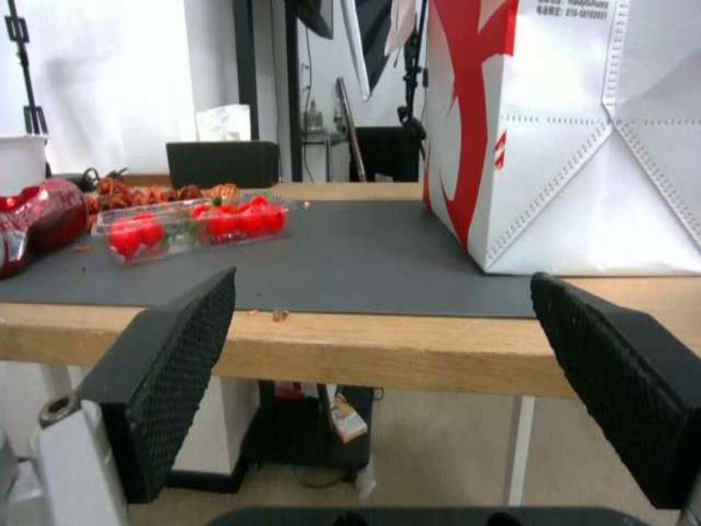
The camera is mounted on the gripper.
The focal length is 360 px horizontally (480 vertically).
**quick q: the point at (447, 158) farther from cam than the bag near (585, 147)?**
yes

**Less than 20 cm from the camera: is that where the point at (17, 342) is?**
no

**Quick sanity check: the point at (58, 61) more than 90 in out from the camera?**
no

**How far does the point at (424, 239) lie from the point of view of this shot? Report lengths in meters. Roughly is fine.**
around 0.40 m

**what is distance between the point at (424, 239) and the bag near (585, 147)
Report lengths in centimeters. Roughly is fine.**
around 17 cm

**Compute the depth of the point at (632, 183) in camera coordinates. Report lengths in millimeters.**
around 287 mm

